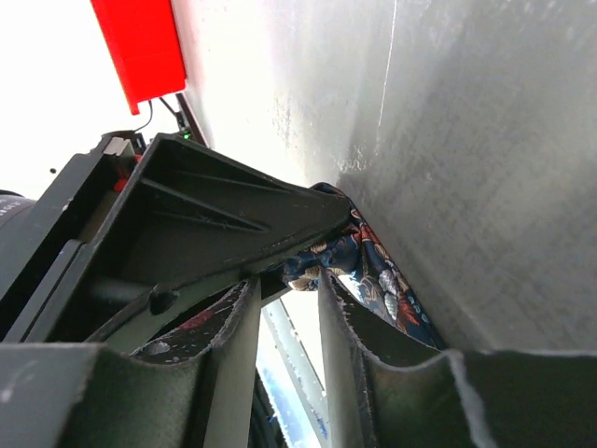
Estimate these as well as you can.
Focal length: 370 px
Measured from the camera, the closer of pixel (64, 284) and pixel (74, 38) is pixel (64, 284).
Seen from the camera, of pixel (47, 146) and pixel (343, 134) the further one is pixel (47, 146).
The scene depth at pixel (516, 293) is 9 centimetres.
The distance from the camera to pixel (542, 100) is 7 centimetres.
The distance between the lens and pixel (18, 244) is 11 centimetres.
Between pixel (516, 293) and pixel (343, 134), the distance is 8 centimetres.
